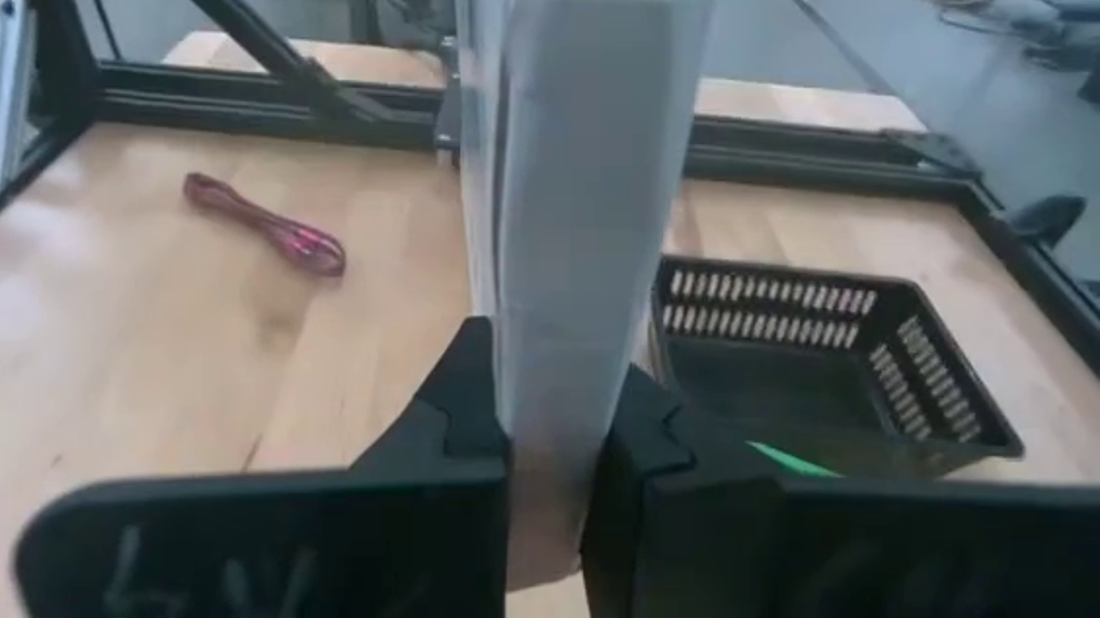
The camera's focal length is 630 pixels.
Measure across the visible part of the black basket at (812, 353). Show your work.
Real size: about 15.3 cm
Edges: (653, 352), (984, 389)
Size in pixels = sqrt((984 - 653)^2 + (389 - 352)^2) = 333 px
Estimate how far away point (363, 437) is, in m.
0.319
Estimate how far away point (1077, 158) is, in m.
2.250
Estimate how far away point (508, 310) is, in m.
0.063
